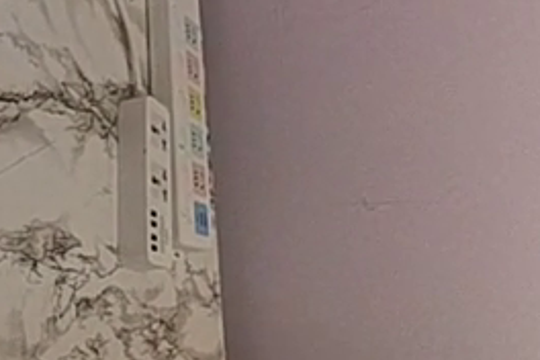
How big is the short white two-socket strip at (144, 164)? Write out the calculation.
Real span ≈ 15.8 cm
Edge pixels: (143, 97), (147, 266)
Span in pixels = √((147 − 143)² + (266 − 97)²) = 169 px
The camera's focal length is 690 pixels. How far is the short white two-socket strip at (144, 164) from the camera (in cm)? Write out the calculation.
Depth = focal length × real span ÷ span in pixels = 690 × 15.8 ÷ 169 = 64.5 cm
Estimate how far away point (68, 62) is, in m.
0.585
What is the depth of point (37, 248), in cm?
50.4
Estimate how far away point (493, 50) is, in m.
0.775
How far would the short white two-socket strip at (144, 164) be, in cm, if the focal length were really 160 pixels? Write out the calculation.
Depth = focal length × real span ÷ span in pixels = 160 × 15.8 ÷ 169 = 15.0 cm
